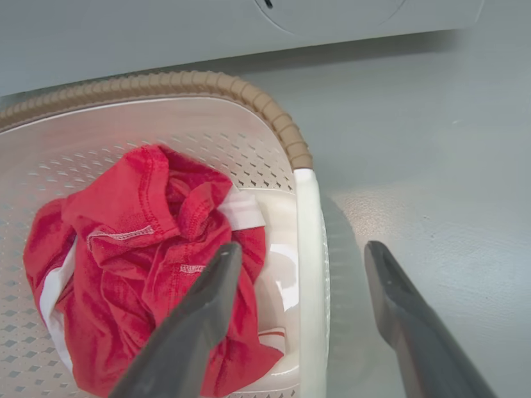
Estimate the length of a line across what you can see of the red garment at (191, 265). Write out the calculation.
True size ≈ 17.1 cm
Endpoints: (64, 331), (264, 229)
Apparent size = √((264 − 64)² + (331 − 229)²) = 225 px
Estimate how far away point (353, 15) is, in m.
0.268
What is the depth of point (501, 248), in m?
0.236
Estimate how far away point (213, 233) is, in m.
0.222
